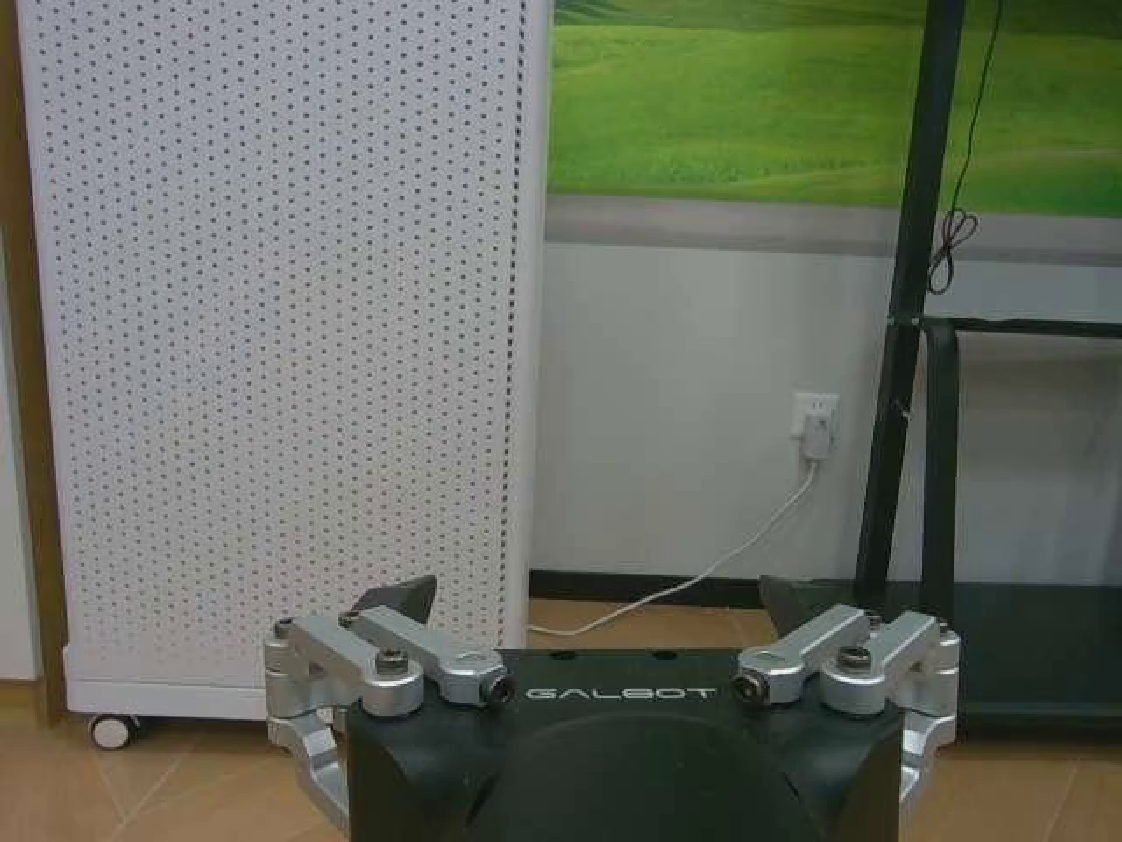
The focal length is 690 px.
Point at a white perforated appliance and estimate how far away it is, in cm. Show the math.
Pixel: (272, 334)
Opposite edges: (48, 359), (532, 359)
Size in pixels = 532 - 48 = 484 px
True size ~ 54.4 cm
Distance = focal length * true size / size in pixels = 690 * 54.4 / 484 = 77.6 cm
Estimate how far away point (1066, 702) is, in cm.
92.8
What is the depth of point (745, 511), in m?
1.34
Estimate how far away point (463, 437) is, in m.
0.78
